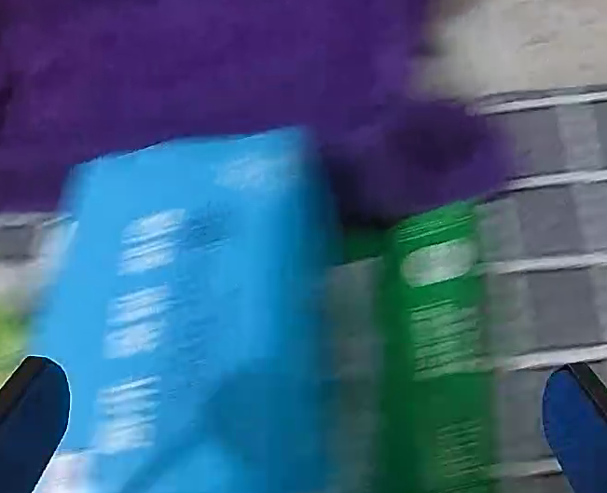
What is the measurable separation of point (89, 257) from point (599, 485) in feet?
0.518

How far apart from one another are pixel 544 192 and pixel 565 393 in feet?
0.474

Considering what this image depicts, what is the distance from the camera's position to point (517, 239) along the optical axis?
0.216 metres

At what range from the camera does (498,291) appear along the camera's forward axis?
0.207 meters

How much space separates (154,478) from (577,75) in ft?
0.876

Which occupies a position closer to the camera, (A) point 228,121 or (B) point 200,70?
(A) point 228,121

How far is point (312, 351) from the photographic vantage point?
178 millimetres

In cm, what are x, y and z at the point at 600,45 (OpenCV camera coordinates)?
(16.6, -11.0, 27.6)

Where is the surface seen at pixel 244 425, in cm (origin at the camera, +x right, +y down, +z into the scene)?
(-1.5, 4.5, 14.0)

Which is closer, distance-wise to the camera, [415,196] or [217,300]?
[217,300]

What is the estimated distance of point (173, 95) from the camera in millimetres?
304

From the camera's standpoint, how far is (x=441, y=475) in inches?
6.39

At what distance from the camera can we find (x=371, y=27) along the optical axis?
0.899ft

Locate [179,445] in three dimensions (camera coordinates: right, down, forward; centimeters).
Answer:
(-3.1, 5.0, 13.6)

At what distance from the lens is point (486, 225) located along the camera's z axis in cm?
22.4

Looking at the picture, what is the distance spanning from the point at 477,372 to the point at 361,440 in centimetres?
4.4

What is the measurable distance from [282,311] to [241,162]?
55 mm

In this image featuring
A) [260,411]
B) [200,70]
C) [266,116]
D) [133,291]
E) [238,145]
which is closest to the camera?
[260,411]

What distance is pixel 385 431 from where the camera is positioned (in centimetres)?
18.0

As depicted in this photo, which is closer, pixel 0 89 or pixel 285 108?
pixel 285 108

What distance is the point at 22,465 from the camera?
85 mm

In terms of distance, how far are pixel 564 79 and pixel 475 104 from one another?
61 millimetres

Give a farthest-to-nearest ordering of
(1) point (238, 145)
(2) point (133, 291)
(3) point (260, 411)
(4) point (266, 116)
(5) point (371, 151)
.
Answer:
1. (4) point (266, 116)
2. (5) point (371, 151)
3. (1) point (238, 145)
4. (2) point (133, 291)
5. (3) point (260, 411)
